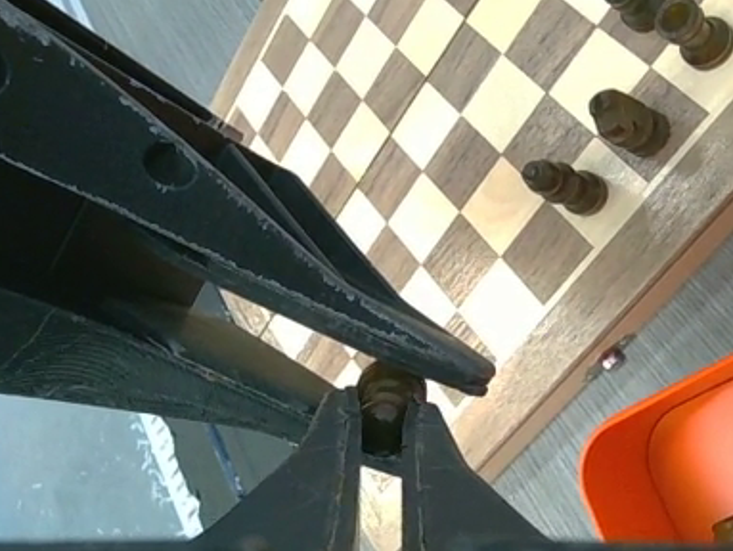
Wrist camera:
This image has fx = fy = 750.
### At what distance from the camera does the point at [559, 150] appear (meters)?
0.294 meters

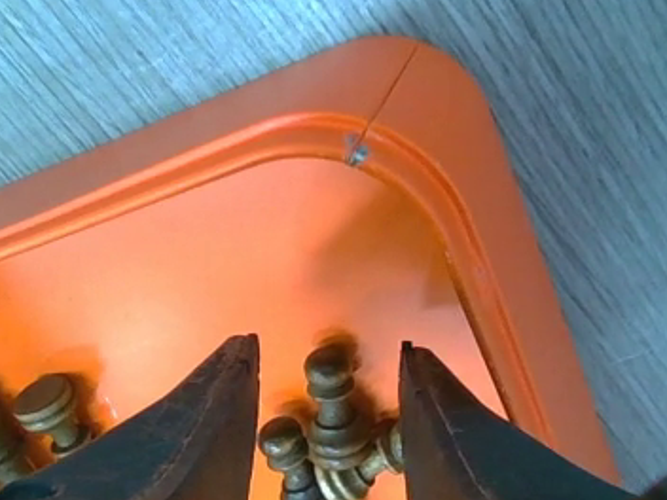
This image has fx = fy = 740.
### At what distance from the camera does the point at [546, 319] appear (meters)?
0.138 meters

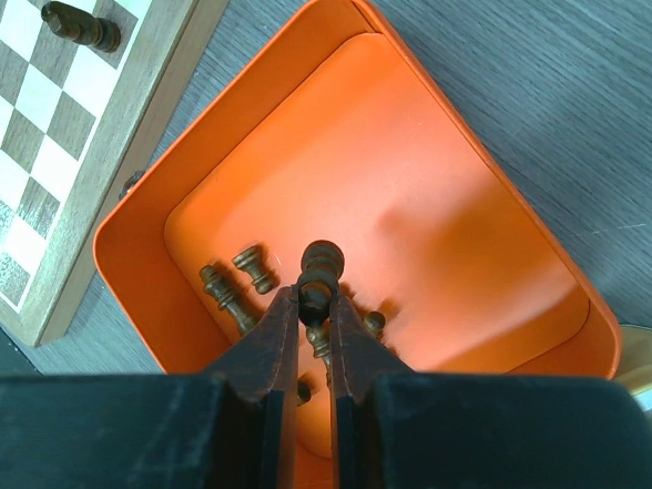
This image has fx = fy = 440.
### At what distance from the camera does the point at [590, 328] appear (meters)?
0.192 meters

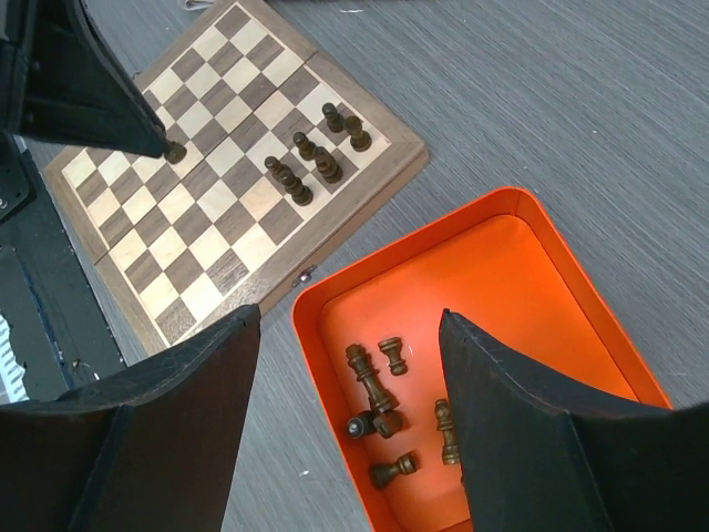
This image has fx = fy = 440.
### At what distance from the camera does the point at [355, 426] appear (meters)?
0.279 meters

